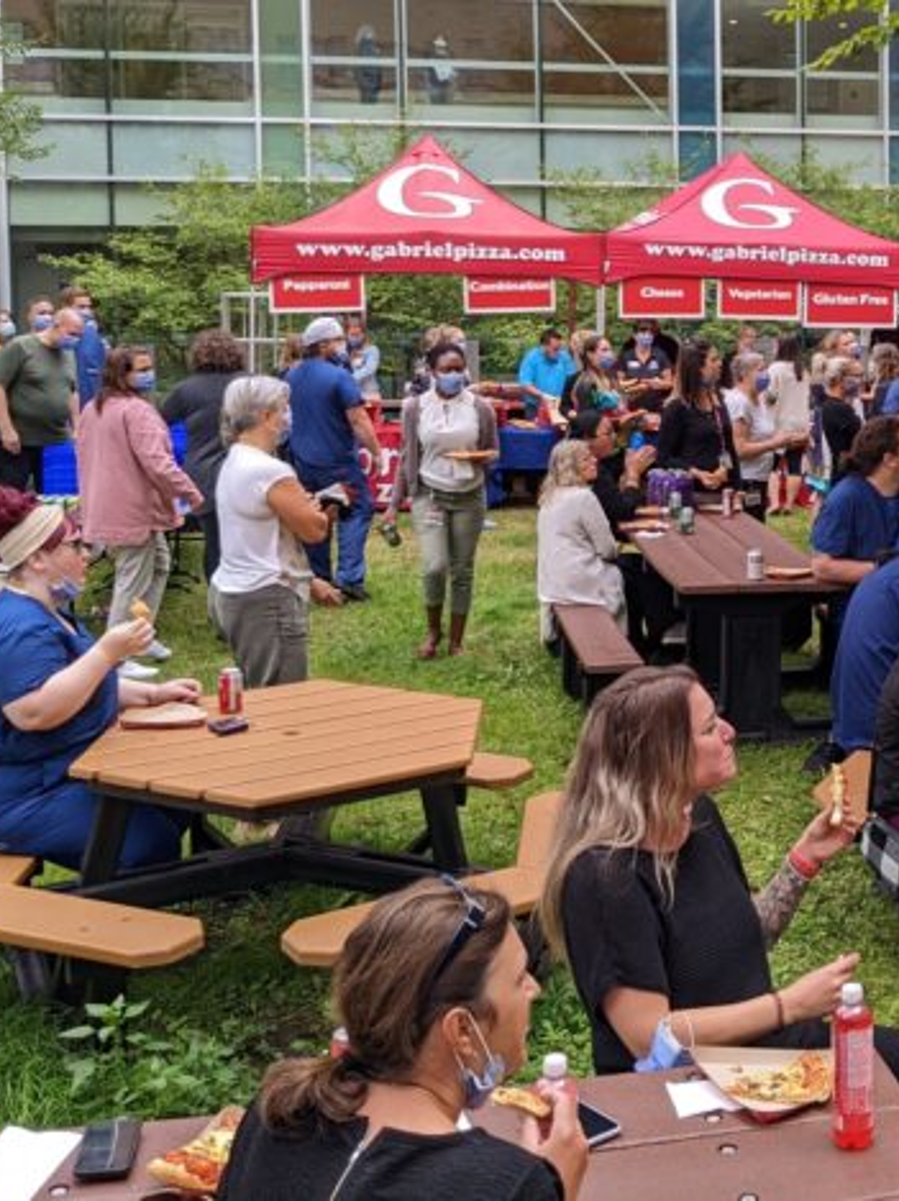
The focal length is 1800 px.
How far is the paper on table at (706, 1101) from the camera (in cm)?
317.5
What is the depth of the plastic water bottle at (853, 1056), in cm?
296.1
